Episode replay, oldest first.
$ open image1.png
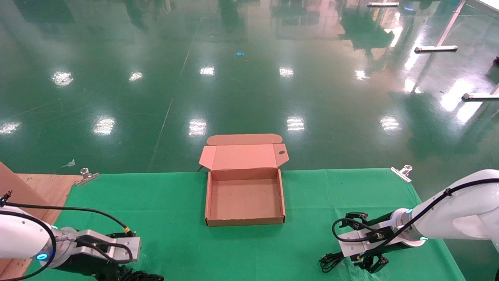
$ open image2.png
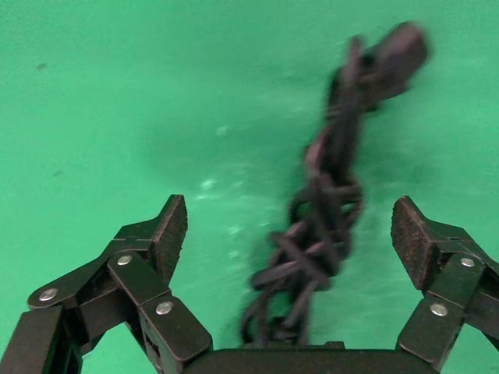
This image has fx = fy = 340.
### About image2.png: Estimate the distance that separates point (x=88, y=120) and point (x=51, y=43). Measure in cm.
4.2 centimetres

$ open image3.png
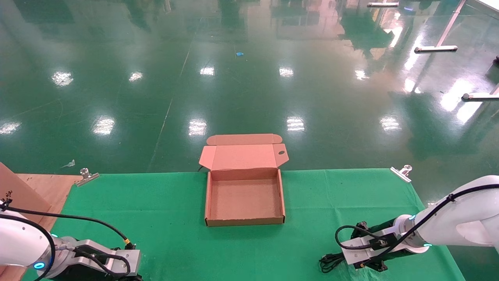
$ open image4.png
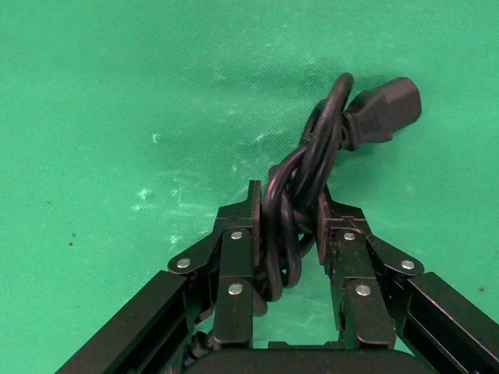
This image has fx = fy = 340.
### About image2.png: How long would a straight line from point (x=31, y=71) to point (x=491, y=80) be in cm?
24.1 centimetres

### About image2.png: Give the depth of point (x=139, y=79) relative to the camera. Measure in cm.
18.3 centimetres

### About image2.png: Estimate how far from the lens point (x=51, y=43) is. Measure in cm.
18.4 centimetres

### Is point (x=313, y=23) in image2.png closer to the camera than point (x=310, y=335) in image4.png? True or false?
true

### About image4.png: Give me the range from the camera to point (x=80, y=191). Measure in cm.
18.7 centimetres

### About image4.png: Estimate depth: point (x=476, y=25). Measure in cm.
15.7 centimetres

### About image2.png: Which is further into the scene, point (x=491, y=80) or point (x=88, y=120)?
point (x=88, y=120)

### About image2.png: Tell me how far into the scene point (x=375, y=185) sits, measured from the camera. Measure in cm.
18.4 centimetres

